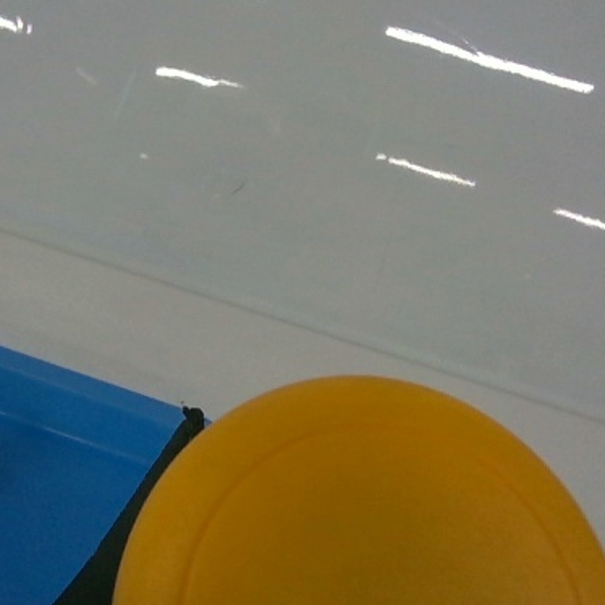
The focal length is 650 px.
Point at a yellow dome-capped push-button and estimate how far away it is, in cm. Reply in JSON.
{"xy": [374, 534], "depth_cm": 6.7}
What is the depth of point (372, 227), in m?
0.467
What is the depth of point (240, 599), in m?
0.065
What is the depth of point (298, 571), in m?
0.066
